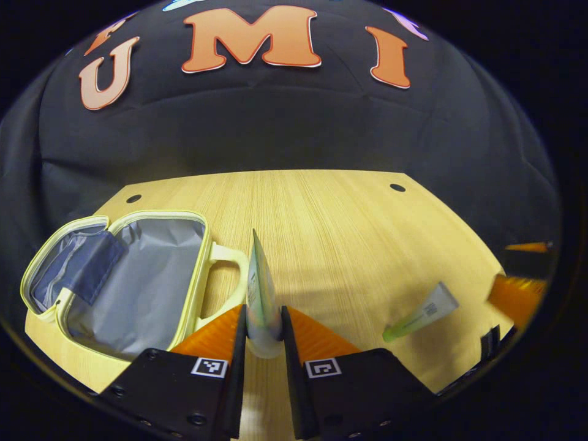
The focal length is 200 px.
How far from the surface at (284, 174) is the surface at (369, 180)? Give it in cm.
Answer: About 29.0 centimeters apart.
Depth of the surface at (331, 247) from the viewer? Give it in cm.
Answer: 35.6 centimeters.
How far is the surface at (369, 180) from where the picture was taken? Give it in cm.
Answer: About 62.8 centimeters.
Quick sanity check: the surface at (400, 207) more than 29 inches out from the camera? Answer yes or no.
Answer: no
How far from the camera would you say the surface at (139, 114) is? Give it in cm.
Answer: Maybe 37.8 centimeters.
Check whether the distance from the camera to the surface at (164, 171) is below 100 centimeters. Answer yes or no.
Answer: yes
